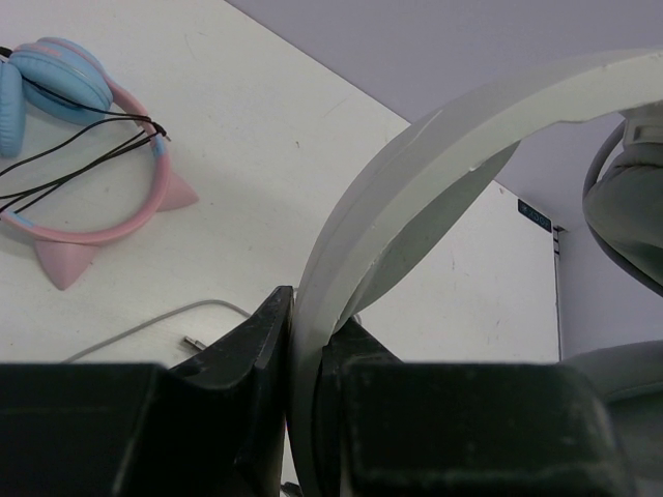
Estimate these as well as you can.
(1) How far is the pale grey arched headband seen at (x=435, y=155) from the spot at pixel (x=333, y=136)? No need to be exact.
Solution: 0.57 m
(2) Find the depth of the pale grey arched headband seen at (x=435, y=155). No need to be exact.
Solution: 0.08 m
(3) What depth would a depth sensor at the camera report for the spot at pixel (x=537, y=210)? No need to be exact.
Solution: 0.87 m
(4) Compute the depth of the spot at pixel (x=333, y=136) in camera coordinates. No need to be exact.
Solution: 0.62 m
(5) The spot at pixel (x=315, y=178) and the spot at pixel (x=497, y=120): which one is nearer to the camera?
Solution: the spot at pixel (x=497, y=120)
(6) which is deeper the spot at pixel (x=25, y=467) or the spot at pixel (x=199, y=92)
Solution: the spot at pixel (x=199, y=92)
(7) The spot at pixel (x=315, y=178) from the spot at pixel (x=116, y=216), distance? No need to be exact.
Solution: 0.27 m
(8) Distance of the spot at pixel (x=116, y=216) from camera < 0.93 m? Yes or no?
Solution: yes
